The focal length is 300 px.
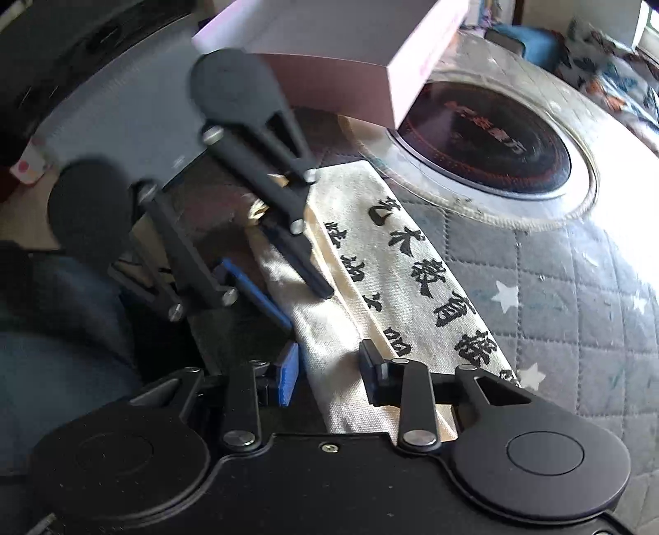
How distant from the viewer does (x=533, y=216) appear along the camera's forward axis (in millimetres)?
208

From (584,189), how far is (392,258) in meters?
0.23

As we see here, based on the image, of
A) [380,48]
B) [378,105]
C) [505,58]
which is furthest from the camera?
[505,58]

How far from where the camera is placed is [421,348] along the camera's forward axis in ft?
0.52

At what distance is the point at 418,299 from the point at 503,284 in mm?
64

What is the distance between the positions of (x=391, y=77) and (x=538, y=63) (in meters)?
1.55

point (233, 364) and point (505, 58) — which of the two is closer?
point (233, 364)

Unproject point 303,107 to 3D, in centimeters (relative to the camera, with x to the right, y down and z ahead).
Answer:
(-2.5, -17.6, 30.0)

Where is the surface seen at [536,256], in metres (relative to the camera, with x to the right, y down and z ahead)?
(0.154, -0.011, 0.189)

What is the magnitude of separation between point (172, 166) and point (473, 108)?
330mm

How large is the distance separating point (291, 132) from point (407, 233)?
0.10 metres

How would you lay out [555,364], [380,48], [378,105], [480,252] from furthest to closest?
1. [380,48]
2. [378,105]
3. [480,252]
4. [555,364]

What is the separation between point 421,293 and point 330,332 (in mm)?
58

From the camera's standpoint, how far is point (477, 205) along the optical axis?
0.715 feet

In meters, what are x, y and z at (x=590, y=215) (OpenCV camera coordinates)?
(0.243, -0.052, 0.204)

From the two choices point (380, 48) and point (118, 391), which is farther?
point (380, 48)

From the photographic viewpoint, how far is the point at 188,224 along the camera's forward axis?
9.23 inches

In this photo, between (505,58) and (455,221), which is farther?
(505,58)

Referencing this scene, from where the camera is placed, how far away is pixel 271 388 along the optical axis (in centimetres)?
9.2

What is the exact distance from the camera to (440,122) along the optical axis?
28.0cm

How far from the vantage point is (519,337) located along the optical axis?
16.2 cm

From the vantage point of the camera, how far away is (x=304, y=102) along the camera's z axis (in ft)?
0.95

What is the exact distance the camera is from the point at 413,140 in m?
0.26
